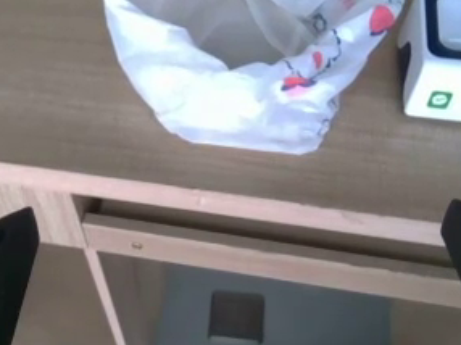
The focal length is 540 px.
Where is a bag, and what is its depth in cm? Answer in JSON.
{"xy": [247, 24], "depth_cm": 53.9}
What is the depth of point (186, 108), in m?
0.43
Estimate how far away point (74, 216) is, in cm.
53.0
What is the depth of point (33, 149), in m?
0.46
